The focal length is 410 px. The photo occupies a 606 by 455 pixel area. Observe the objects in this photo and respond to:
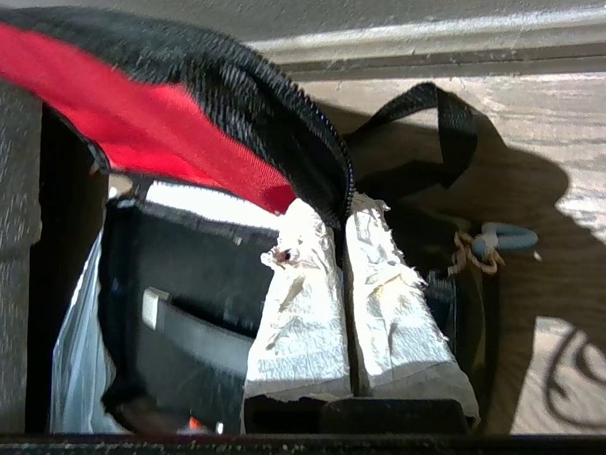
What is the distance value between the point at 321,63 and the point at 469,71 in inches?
5.61

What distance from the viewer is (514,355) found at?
1.153 ft

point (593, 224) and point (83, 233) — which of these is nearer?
point (593, 224)

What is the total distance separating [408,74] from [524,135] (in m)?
0.115

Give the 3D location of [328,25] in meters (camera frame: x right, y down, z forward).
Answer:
(0.022, -0.180, 0.363)

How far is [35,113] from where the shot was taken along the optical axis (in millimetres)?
546

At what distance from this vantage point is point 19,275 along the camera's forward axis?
0.587m

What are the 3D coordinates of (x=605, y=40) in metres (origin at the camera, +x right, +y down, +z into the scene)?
(0.216, -0.133, 0.291)

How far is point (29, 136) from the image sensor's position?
0.547m

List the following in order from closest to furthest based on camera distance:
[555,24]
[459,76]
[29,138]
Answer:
[555,24] < [459,76] < [29,138]

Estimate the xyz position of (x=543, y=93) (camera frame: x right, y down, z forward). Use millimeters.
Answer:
(194, -108, 328)

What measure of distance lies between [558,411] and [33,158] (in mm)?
668

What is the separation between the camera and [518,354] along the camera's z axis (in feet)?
1.147

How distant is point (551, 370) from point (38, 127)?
2.164ft

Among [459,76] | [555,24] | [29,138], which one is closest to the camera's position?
[555,24]

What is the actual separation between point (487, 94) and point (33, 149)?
564 millimetres

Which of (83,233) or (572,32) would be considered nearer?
(572,32)

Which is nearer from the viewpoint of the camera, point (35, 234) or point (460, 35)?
point (460, 35)

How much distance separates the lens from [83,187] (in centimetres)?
64.0

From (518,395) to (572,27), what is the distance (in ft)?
0.965

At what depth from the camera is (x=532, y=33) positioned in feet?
0.988

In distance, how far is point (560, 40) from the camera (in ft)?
0.989

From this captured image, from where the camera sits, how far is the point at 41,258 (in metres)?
0.619
